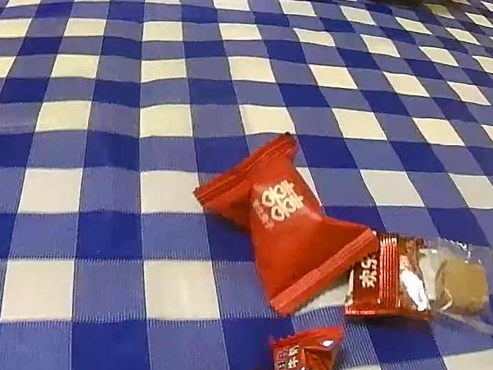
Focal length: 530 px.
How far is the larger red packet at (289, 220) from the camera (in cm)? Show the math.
Actual size ≈ 6.1 cm
Opposite edges: (246, 158), (332, 282)
Size in pixels = √((332 − 246)² + (282 − 158)²) = 151 px
Depth = focal length × actual size / size in pixels = 530 × 6.1 / 151 = 21.4 cm
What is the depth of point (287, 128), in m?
0.28
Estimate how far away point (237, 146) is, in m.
0.26
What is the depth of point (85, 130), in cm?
23.8
